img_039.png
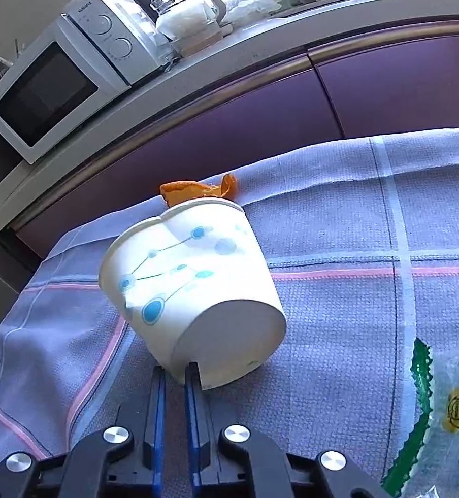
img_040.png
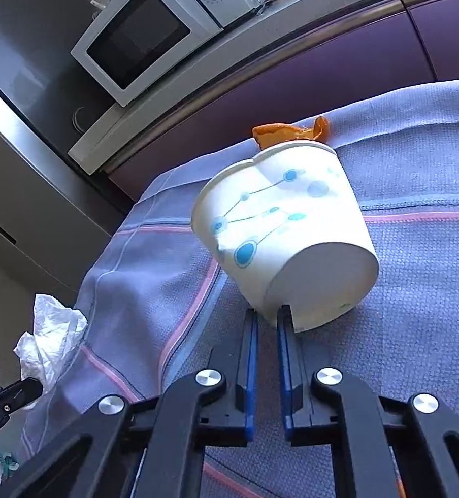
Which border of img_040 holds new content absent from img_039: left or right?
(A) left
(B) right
(A)

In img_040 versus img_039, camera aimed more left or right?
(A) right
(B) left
(B)

